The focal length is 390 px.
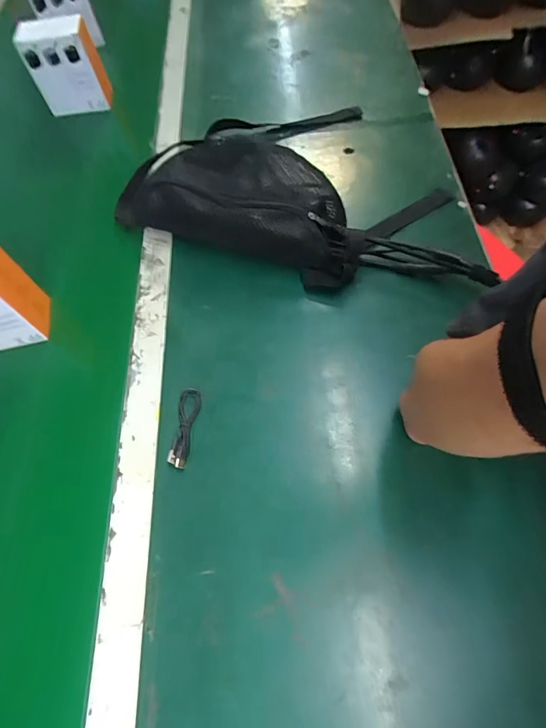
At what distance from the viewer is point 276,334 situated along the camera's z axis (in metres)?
0.442

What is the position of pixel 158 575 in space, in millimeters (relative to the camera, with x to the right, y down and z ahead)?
(-102, 189, 347)

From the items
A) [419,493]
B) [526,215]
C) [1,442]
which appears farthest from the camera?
[526,215]

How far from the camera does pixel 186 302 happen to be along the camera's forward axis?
0.487 meters

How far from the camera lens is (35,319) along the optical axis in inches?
17.83

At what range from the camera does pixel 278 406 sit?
0.408 m

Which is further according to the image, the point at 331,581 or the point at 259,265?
the point at 259,265

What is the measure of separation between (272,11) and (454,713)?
3.197 feet

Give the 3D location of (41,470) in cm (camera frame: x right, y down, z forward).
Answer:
(-31.1, 14.2, 52.0)

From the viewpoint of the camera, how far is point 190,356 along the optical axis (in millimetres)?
453

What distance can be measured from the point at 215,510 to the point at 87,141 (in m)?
0.691

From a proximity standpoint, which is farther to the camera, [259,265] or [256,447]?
[259,265]

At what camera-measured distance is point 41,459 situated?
521 mm

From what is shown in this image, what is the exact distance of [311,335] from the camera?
0.440 metres

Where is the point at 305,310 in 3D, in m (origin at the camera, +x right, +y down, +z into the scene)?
(0.037, -0.062, 0.449)

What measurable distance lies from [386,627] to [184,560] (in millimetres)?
180

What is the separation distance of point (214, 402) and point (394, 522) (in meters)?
0.210

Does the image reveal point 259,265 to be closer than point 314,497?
No

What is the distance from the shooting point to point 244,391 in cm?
41.5

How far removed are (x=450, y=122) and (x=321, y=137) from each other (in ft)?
1.755

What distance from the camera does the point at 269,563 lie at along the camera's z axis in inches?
13.58

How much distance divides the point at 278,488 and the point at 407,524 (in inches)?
4.79

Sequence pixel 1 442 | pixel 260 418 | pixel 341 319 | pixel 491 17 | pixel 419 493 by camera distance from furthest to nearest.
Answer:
pixel 491 17, pixel 1 442, pixel 341 319, pixel 260 418, pixel 419 493
